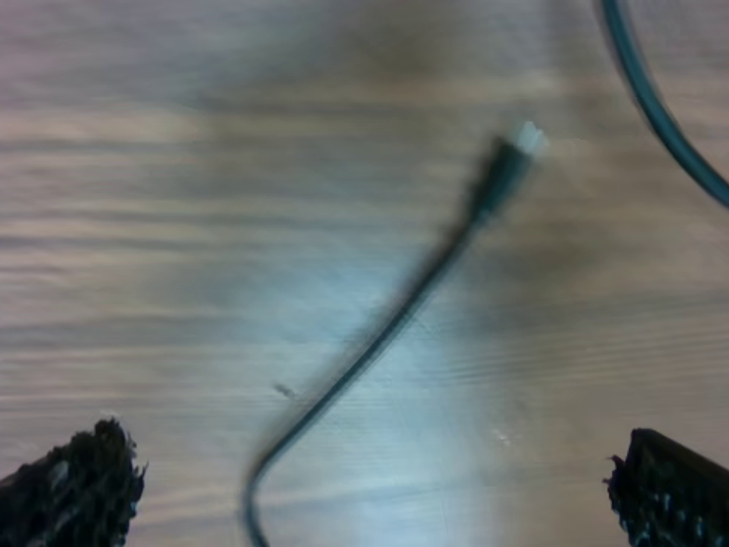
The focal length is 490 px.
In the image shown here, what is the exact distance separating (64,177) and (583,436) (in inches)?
8.36

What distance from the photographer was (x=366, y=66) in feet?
0.431

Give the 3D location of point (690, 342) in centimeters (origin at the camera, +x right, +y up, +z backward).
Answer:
(12.1, -2.6, -17.6)

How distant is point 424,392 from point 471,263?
0.193ft

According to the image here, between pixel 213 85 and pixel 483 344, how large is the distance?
122 millimetres

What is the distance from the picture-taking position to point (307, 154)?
0.144 meters

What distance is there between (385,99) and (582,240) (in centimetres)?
7.8

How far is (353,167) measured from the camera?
146mm

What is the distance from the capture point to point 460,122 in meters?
0.138

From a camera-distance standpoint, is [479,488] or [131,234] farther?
[479,488]

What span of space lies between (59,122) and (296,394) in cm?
11.8

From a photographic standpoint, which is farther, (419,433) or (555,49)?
(419,433)

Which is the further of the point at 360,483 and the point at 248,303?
the point at 360,483

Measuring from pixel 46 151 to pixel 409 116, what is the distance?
0.344 feet

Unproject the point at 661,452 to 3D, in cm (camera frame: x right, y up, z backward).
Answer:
(5.1, -3.1, -8.2)

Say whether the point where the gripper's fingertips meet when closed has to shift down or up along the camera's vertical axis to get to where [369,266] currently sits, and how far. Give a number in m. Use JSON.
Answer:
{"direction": "up", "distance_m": 0.037}

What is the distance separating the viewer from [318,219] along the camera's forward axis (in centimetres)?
15.4

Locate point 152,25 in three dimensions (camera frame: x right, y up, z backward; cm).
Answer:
(-5.4, 6.4, -12.8)

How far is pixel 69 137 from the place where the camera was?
143 millimetres

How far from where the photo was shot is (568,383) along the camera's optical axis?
18.7 cm

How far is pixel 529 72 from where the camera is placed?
13.1 centimetres

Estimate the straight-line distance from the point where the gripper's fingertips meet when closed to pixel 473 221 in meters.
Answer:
0.083

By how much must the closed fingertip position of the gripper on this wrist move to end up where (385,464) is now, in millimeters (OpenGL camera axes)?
(5, -48, -117)

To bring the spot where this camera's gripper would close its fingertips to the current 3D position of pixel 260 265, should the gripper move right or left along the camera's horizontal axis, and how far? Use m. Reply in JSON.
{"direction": "left", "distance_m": 0.038}

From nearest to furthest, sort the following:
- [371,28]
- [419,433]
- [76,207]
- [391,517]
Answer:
[371,28] → [76,207] → [419,433] → [391,517]

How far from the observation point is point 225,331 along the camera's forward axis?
0.177m

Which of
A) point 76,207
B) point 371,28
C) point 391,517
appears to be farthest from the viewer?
point 391,517
